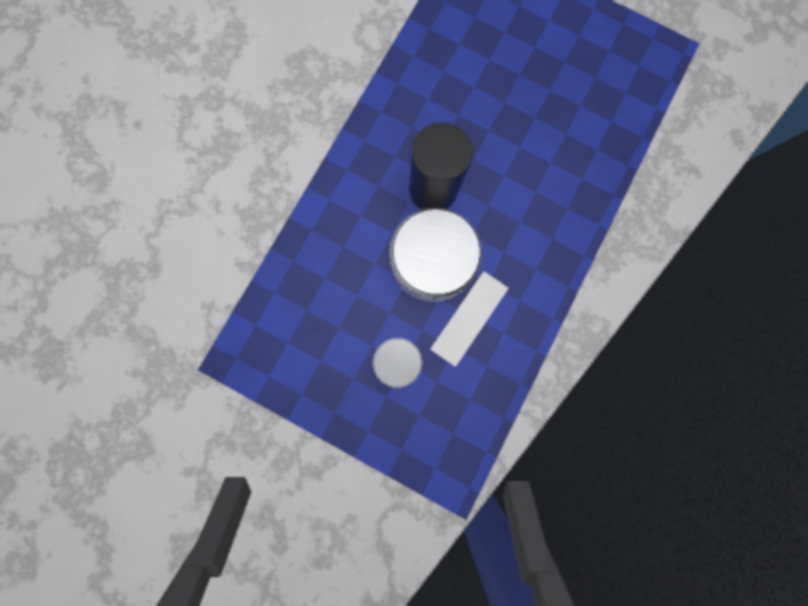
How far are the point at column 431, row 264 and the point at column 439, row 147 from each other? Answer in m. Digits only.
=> 0.097
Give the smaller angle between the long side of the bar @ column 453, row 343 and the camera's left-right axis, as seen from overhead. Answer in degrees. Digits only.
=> 55
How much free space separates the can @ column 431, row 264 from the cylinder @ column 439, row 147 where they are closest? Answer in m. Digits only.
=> 0.006
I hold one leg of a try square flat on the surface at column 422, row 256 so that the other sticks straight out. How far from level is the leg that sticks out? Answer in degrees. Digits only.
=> 90
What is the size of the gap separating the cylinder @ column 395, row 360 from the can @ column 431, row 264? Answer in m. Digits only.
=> 0.043
